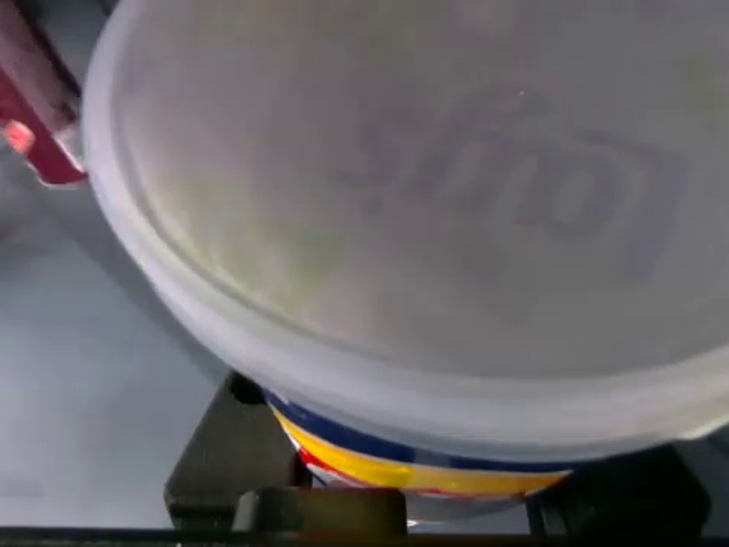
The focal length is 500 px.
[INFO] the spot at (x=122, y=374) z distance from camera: 30 centimeters
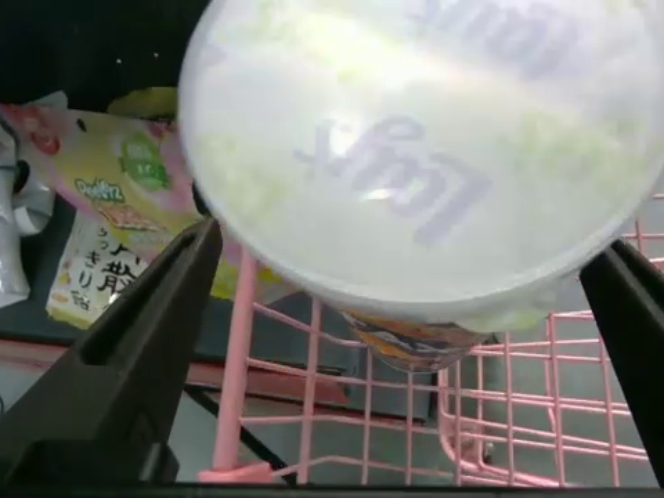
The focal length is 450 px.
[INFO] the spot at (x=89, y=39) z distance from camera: 47 centimeters
